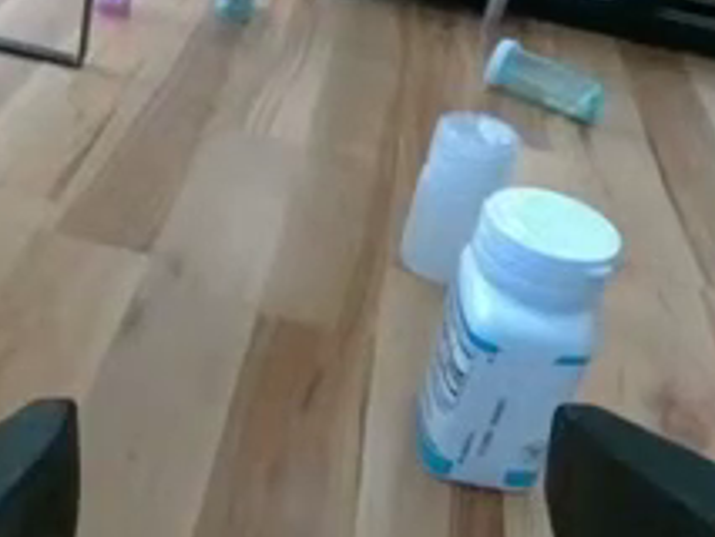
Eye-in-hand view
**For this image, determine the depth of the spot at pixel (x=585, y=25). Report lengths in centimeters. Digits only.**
73.5

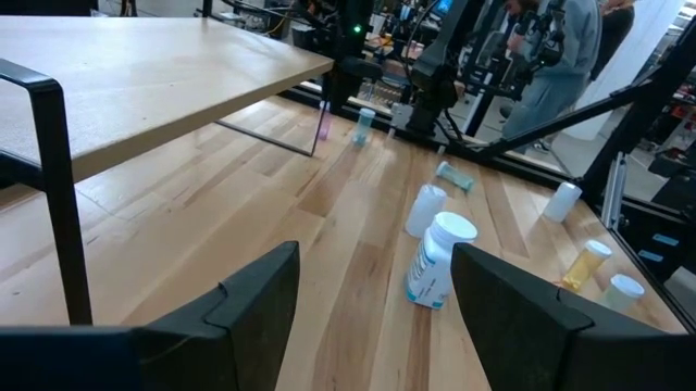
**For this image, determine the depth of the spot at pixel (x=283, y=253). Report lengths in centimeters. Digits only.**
9.5

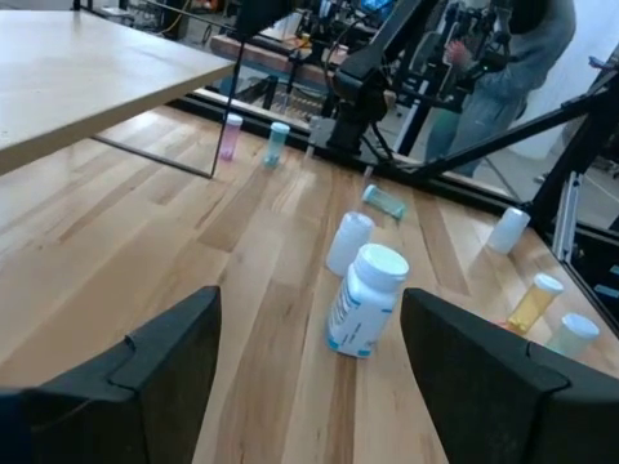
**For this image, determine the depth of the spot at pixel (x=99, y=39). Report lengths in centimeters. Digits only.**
35.9

